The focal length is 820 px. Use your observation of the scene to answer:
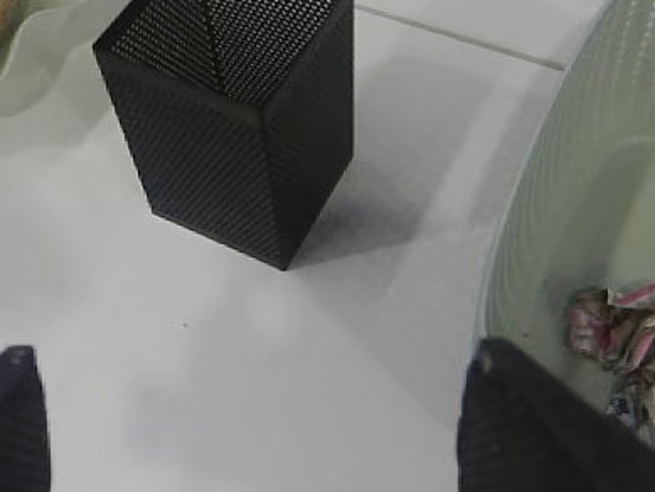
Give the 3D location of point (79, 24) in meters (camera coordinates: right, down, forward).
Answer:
(-0.134, -0.120, 0.433)

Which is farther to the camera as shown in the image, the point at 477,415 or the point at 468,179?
the point at 468,179

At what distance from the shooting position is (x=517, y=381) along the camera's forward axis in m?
0.11

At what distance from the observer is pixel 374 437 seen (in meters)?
0.32

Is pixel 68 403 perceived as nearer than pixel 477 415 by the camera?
No

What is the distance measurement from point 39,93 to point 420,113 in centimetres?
19.6

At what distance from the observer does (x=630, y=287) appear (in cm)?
35.1

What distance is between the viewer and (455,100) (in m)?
0.41

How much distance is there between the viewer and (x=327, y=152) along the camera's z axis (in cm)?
35.0

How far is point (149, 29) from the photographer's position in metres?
0.31

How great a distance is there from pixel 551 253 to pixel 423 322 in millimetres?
62

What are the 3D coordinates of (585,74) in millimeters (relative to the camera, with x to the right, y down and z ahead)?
(95, -64, 315)

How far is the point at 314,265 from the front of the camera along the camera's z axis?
362 millimetres

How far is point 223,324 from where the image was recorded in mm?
348

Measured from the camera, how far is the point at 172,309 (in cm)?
35.2

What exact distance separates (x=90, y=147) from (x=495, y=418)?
33.0 cm

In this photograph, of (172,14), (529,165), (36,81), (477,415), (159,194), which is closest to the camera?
(477,415)

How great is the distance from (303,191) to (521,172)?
0.10m

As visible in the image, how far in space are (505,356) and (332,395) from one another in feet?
0.73

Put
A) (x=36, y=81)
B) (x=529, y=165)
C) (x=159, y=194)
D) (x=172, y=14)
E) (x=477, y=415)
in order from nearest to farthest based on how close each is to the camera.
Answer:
(x=477, y=415) → (x=529, y=165) → (x=172, y=14) → (x=159, y=194) → (x=36, y=81)

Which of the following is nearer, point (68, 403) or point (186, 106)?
point (186, 106)

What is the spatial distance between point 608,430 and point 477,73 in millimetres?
341

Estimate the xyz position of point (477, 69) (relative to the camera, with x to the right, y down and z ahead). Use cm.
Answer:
(7.5, -8.8, 41.7)
